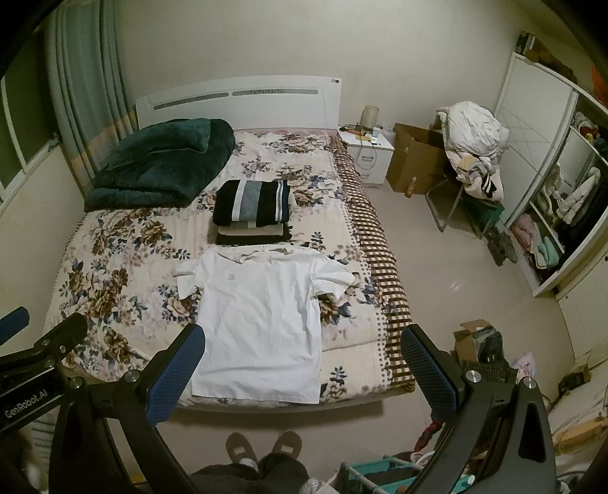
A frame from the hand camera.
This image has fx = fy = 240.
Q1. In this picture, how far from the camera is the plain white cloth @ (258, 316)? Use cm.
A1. The camera is 78.1 cm from the plain white cloth @ (258, 316).

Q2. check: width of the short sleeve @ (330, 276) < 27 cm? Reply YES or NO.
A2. YES

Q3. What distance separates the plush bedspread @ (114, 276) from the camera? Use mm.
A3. Maybe 798 mm.

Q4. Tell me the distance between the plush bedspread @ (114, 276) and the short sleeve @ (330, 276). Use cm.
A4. Close to 94.1 cm.

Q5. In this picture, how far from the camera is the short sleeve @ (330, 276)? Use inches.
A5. 34.6 in, roughly.

